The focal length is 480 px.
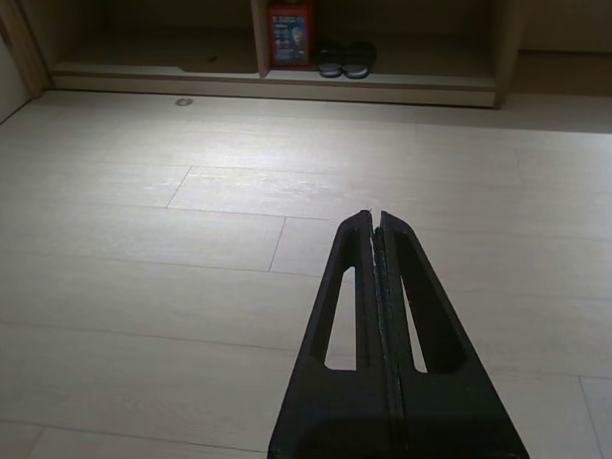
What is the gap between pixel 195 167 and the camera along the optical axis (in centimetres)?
137.9

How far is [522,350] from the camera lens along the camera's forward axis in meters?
0.862

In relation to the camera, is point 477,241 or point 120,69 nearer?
point 477,241

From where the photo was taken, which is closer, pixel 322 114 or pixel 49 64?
pixel 322 114

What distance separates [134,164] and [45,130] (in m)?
0.413

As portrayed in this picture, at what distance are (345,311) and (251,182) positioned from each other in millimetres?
562

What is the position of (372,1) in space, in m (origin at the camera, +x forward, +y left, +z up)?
(1.895, -0.264, 0.902)

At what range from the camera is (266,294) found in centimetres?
100.7

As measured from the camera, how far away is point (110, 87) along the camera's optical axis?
177.4cm

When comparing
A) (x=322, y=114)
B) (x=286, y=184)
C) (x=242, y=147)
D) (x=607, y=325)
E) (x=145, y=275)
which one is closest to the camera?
(x=607, y=325)

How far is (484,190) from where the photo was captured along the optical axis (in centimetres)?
124.8

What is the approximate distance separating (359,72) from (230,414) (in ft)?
3.978

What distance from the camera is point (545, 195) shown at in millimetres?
1219

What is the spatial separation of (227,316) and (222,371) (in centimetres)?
12.7

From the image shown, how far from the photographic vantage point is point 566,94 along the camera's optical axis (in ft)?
5.372

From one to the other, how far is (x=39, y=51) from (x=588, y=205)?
1833mm

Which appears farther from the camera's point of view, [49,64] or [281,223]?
[49,64]

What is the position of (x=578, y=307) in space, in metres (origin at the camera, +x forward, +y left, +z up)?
(0.930, -0.556, -0.158)

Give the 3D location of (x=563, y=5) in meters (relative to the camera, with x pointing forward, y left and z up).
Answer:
(1.811, -0.998, 0.869)

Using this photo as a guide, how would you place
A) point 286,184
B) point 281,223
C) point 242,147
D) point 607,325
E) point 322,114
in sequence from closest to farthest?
1. point 607,325
2. point 281,223
3. point 286,184
4. point 242,147
5. point 322,114

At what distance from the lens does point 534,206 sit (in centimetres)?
118.4

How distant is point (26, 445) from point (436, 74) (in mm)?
1524

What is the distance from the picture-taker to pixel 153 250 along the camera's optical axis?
1127 mm
